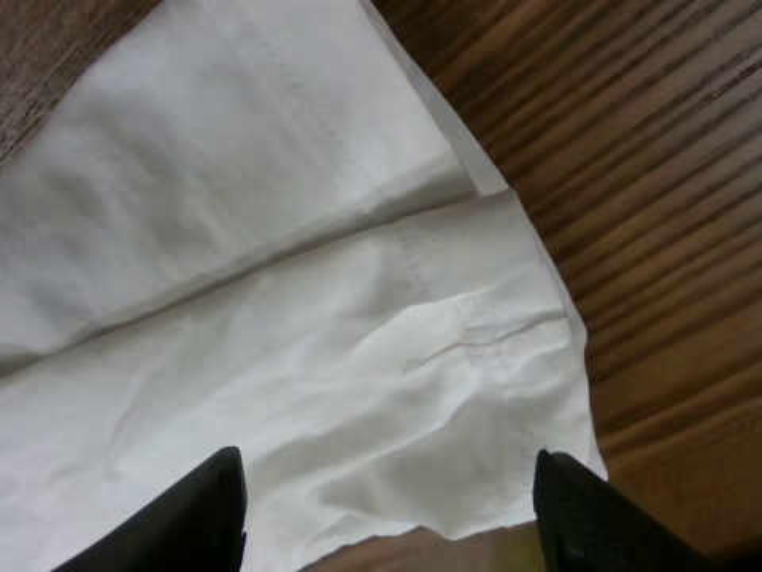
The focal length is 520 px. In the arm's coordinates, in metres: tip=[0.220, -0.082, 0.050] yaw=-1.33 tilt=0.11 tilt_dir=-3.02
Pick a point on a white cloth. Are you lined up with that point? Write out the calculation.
White cloth: at (337, 340)
Where the gripper would land: (405, 305)
Gap right in the image ≈ -0.021 m
Gap up in the image ≈ -0.012 m
Image right, in the arm's axes = (cos(yaw), sin(yaw)) = (cos(-1.33), sin(-1.33)) = (0.238, -0.971)
Image up, in the arm's axes = (-sin(yaw), cos(yaw)) = (0.971, 0.238)
Move = gap right × image right + gap up × image up = -0.021 × (0.238, -0.971) + (-0.012) × (0.971, 0.238) = (-0.017, 0.018) m
Target = tip + move = (0.220, -0.082) + (-0.017, 0.018) = (0.203, -0.064) m
Length of the move = √((-0.017)² + 0.018²) = 0.025 m
Lined up (within 0.02 m)? 0.025 ≥ 0.02, so no
